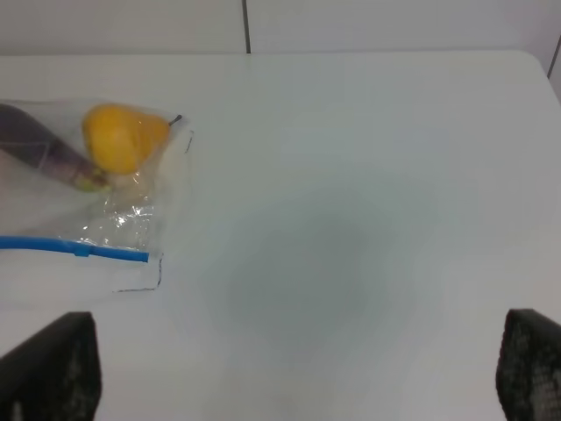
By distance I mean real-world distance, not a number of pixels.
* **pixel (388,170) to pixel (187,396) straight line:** 29.1 cm
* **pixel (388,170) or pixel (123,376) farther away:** pixel (388,170)
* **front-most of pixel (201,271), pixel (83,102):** pixel (201,271)
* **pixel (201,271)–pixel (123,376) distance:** 10.5 cm
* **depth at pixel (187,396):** 39.1 cm
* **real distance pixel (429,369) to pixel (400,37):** 44.0 cm
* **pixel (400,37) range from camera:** 68.0 cm
